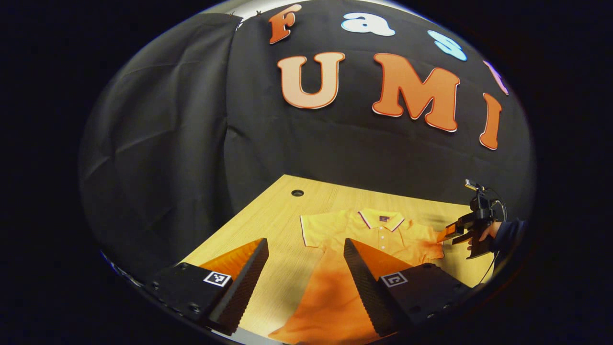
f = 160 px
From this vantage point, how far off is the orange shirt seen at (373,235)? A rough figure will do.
Looks like 37 centimeters.
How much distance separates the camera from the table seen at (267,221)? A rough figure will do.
Depth: 43 centimeters.
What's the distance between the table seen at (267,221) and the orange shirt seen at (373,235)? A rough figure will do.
My estimate is 31 centimeters.
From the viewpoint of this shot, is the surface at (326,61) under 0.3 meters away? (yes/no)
no
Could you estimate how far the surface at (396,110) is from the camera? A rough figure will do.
About 36 centimeters from the camera.
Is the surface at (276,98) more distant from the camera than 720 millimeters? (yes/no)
no
